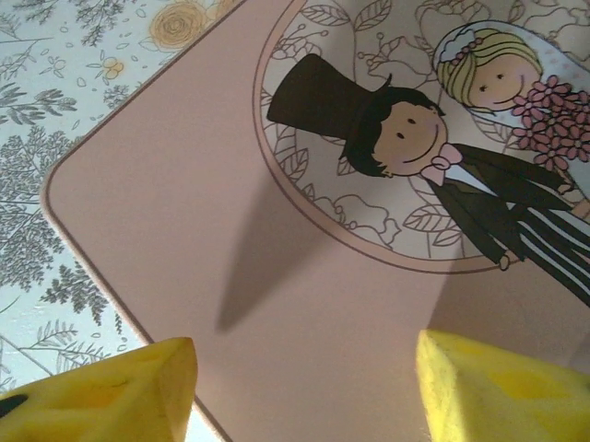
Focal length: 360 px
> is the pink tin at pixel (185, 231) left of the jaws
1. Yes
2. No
1
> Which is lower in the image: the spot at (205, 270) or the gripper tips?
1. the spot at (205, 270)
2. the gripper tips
2
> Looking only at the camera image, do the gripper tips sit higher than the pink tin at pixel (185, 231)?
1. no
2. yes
1
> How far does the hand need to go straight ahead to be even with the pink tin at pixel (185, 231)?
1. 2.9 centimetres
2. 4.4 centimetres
1
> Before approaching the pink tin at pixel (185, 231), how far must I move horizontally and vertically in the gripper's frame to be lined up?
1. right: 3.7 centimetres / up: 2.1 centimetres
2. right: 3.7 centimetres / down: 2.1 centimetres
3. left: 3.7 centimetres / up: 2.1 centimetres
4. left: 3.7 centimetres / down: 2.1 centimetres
3
